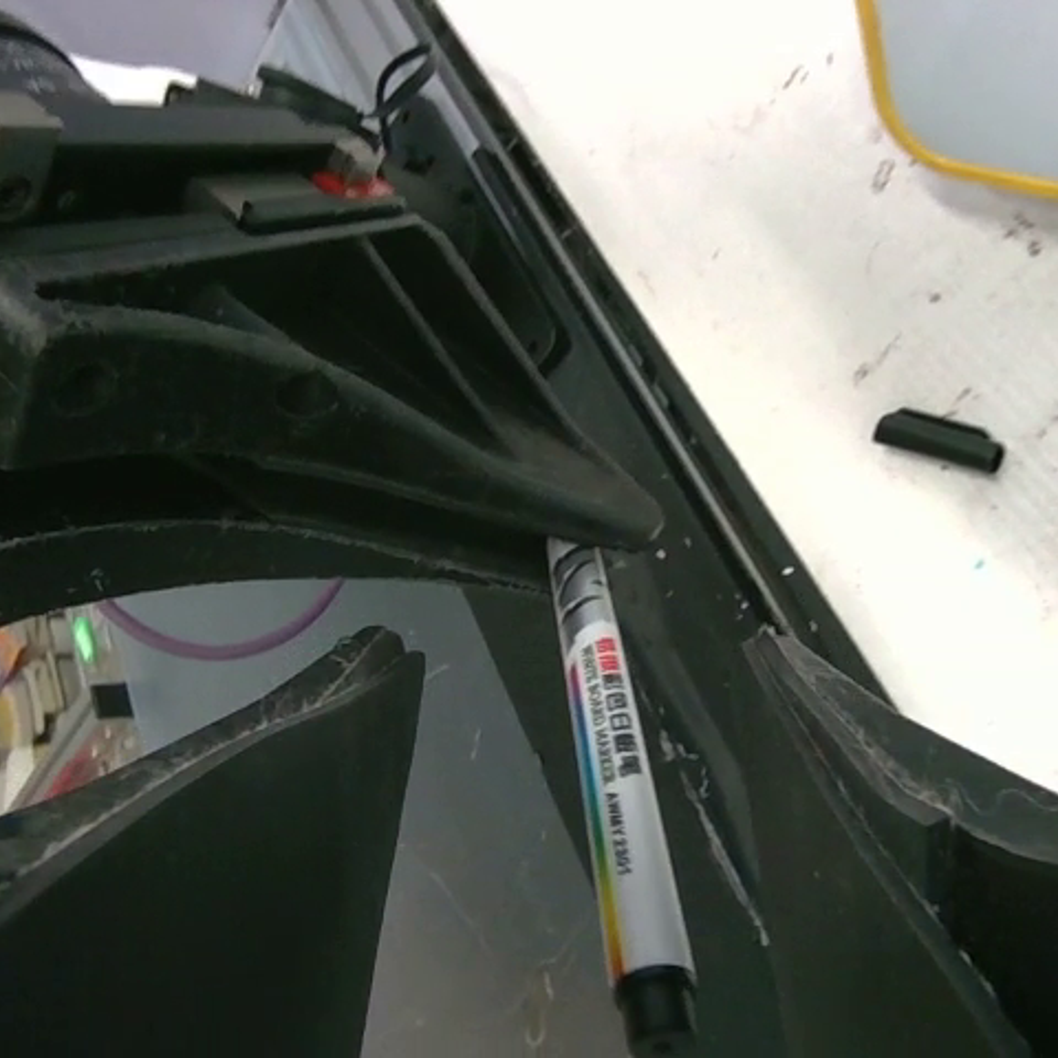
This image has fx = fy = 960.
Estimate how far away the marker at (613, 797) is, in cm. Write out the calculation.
Physical size ~ 1.0 cm
Endpoints: (584, 803), (653, 789)
Apparent size = sqrt((653 - 584)**2 + (803 - 789)**2) = 70 px
Distance from the camera = focal length * physical size / apparent size = 960 * 1.0 / 70 = 13.7 cm
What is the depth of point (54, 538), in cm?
13.3
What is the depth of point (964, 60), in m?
0.26
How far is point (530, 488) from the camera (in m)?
0.17
